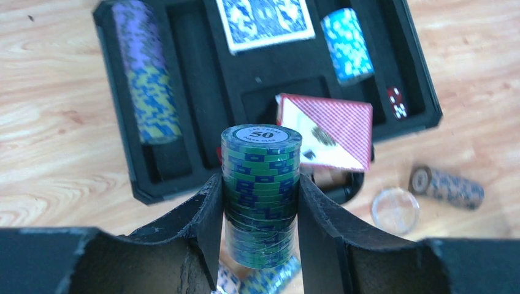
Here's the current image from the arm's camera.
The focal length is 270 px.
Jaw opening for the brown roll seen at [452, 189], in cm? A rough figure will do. 3
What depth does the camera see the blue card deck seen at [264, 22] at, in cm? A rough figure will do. 27
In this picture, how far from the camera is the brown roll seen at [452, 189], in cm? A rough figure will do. 30
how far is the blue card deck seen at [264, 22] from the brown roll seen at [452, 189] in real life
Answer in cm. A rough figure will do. 28
